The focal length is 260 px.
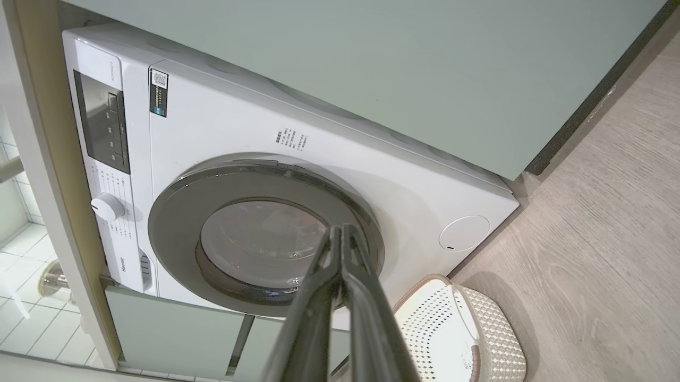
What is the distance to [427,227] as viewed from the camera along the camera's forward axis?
1.817 feet

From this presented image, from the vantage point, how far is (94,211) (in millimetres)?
541

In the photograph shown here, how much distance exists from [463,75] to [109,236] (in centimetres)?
78.0

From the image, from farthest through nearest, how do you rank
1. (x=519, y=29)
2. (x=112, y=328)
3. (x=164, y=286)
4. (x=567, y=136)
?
(x=112, y=328) → (x=164, y=286) → (x=567, y=136) → (x=519, y=29)

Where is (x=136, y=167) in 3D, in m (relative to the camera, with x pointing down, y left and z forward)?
(-0.042, 0.369, 0.462)

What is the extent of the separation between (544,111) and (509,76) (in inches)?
3.95

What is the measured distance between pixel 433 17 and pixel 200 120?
0.371 metres

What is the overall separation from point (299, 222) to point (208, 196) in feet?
0.610

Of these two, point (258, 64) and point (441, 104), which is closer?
point (258, 64)

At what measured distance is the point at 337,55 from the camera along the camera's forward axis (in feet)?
1.166

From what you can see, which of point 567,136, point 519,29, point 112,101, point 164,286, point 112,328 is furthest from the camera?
point 112,328

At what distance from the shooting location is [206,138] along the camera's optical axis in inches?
16.59

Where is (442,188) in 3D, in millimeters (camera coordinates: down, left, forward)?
(-5, -198, 493)

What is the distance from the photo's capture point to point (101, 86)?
0.385m

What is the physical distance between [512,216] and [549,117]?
0.232 metres

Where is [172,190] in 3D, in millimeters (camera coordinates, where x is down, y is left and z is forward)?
(0, 291, 450)

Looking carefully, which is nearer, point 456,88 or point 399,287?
point 456,88

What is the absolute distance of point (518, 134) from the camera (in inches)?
17.32

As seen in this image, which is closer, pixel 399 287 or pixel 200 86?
pixel 200 86

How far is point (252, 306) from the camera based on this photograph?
65.7 cm

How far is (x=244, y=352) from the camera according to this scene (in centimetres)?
89.2

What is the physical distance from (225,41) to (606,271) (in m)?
0.660

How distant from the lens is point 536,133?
441 millimetres
